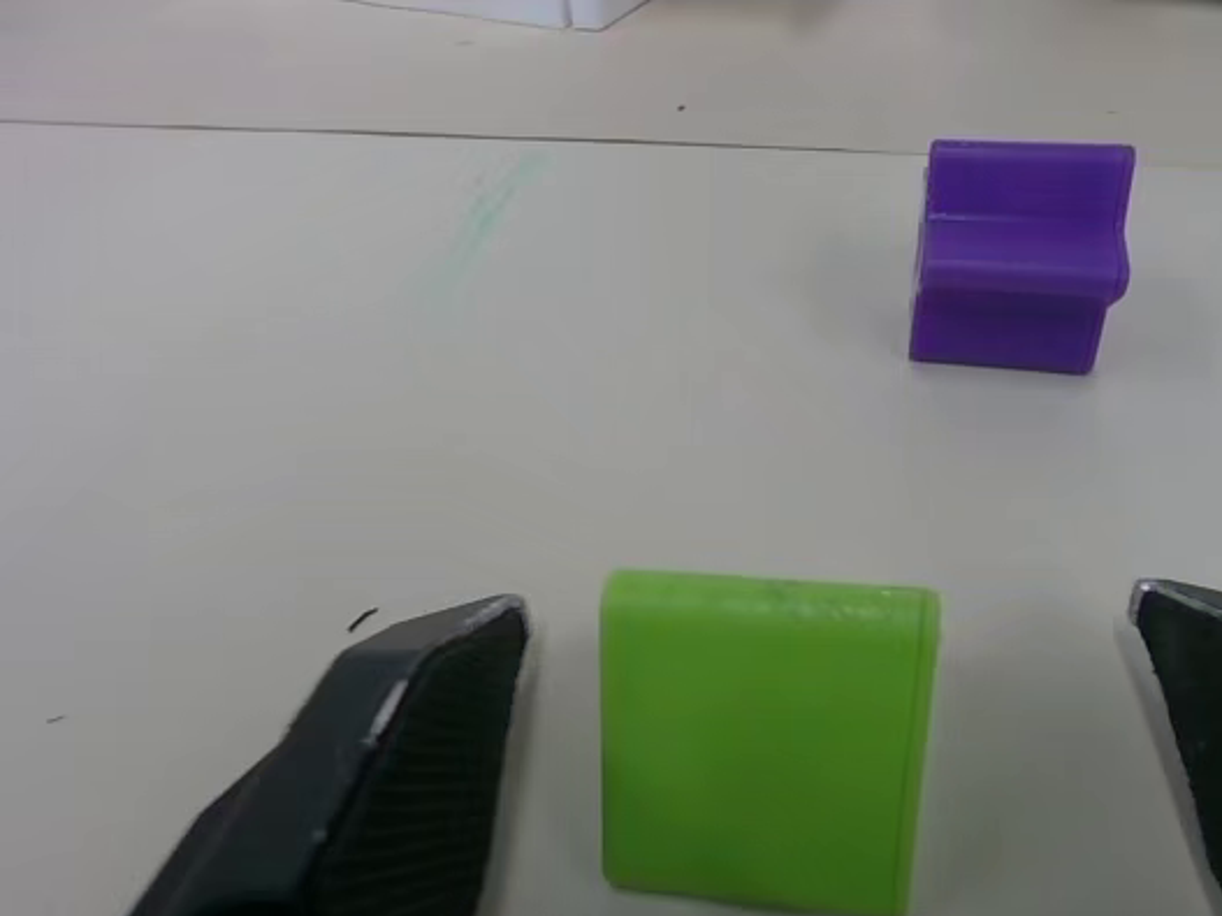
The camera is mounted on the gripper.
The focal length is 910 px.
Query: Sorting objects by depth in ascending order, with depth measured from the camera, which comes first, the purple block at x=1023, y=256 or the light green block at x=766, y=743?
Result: The light green block
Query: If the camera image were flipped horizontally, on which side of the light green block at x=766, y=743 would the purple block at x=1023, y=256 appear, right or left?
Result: Left
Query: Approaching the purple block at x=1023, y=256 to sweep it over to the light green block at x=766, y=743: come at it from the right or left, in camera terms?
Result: Right
